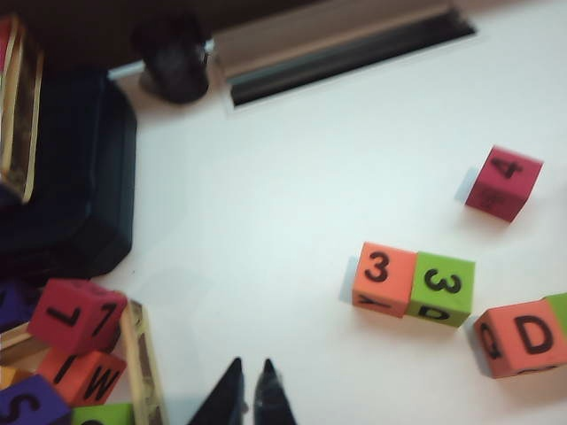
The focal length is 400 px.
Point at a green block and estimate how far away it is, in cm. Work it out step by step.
Pixel: (444, 279)
Edges: (437, 321), (449, 257)
Apparent size = √((449 − 437)² + (321 − 257)²) = 65 px
True size ≈ 6.1 cm
Distance = focal length × true size ÷ apparent size = 400 × 6.1 ÷ 65 = 37.5 cm
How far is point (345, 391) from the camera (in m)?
0.370
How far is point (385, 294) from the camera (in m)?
0.359
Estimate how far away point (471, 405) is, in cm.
35.0
